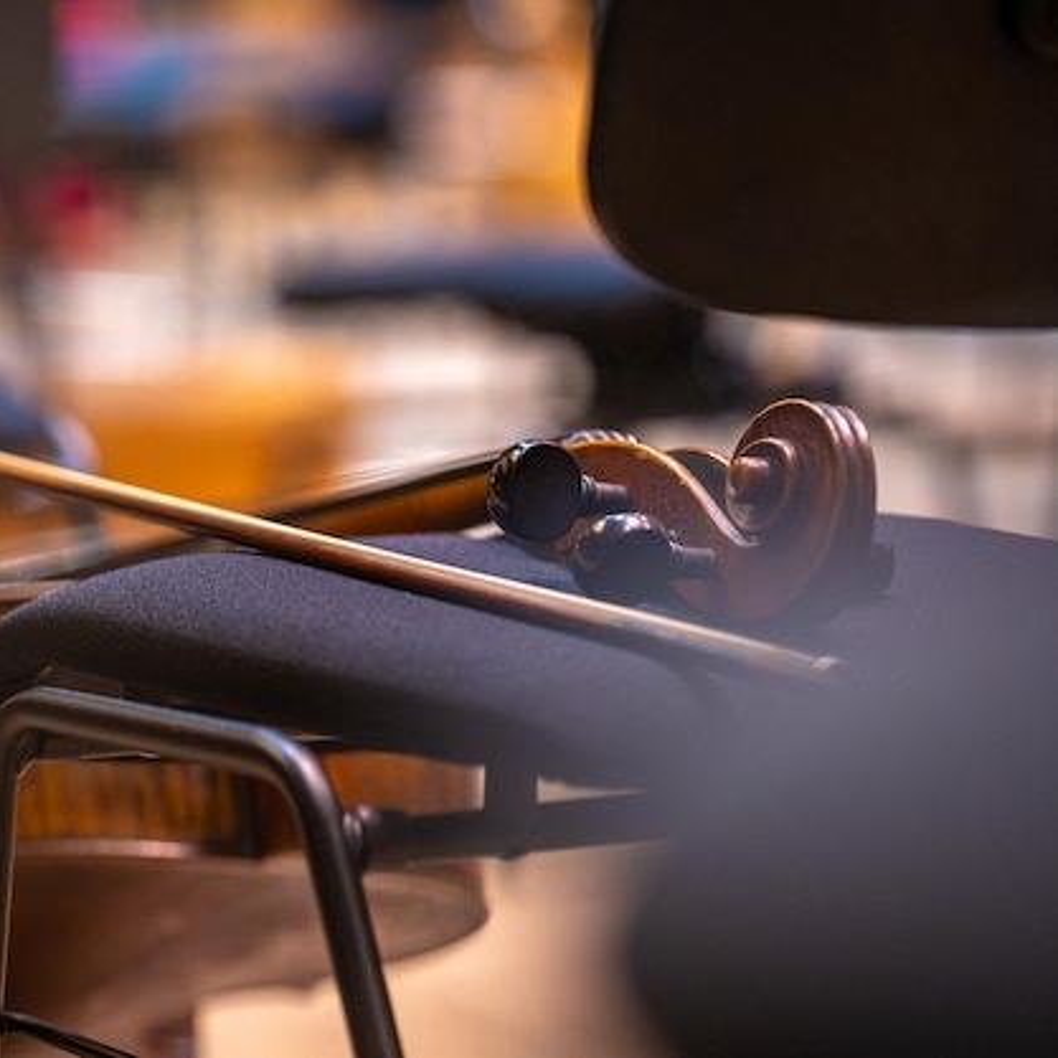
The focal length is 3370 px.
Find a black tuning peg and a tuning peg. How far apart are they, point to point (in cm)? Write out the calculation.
Black tuning peg: pixel (635, 559), depth: about 125.1 cm
Tuning peg: pixel (546, 493), depth: about 130.4 cm
Gap across the image: about 3.8 cm
Depth gap = 130.4 - 125.1 = 5.3 cm
Total distance = sqrt(gap across the image^2 + depth gap^2) = sqrt(3.8^2 + 5.3^2) = 6.5 cm
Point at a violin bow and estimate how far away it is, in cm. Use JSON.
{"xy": [361, 556], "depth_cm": 133.1}
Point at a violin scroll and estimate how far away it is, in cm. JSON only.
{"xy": [706, 516], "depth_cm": 129.1}
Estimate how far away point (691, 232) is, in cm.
152.1
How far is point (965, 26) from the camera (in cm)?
147.5
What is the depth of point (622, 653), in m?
1.221
